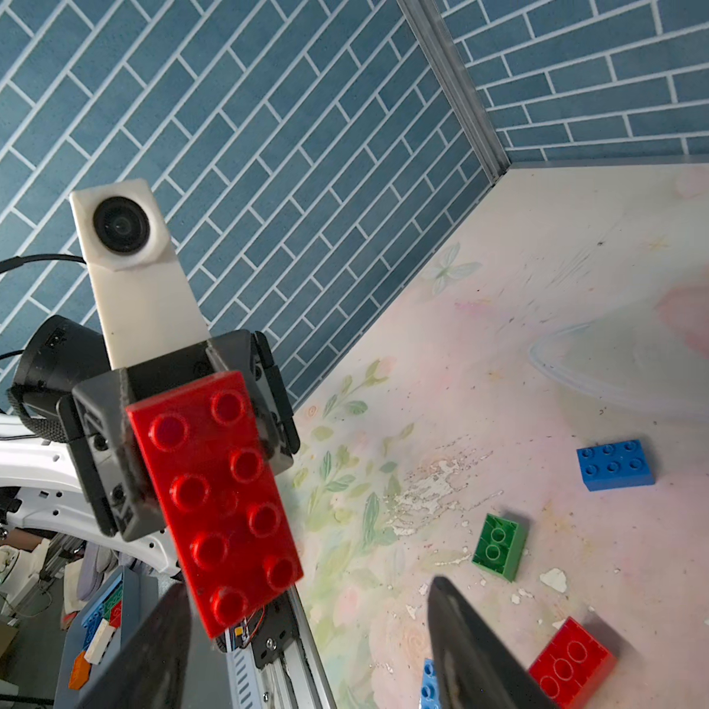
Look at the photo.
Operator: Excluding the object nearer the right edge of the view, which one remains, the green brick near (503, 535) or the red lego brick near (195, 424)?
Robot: the red lego brick
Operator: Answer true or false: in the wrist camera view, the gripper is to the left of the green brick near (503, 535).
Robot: true
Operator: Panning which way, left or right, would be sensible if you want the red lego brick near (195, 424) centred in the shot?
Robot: left
